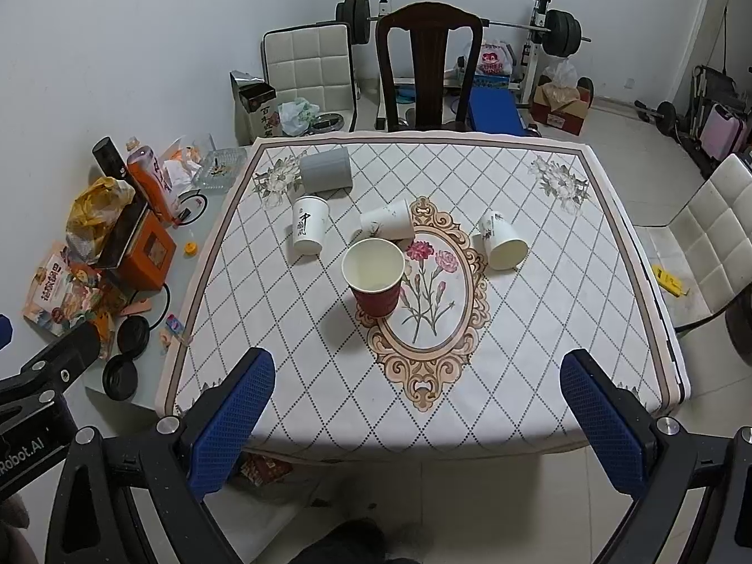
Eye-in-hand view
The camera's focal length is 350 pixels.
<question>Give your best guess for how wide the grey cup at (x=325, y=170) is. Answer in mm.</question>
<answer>I'd estimate 104 mm.</answer>
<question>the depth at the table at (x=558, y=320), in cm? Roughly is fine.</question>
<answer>Somewhere near 54 cm.</answer>
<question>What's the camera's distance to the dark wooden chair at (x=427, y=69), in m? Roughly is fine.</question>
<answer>1.26 m from the camera.</answer>
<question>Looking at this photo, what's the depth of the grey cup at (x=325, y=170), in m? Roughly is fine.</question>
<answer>About 0.66 m.</answer>
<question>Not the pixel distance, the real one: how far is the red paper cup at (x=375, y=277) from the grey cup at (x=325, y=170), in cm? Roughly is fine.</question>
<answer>Roughly 30 cm.</answer>
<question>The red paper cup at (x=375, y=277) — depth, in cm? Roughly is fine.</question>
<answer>Roughly 47 cm from the viewpoint.</answer>
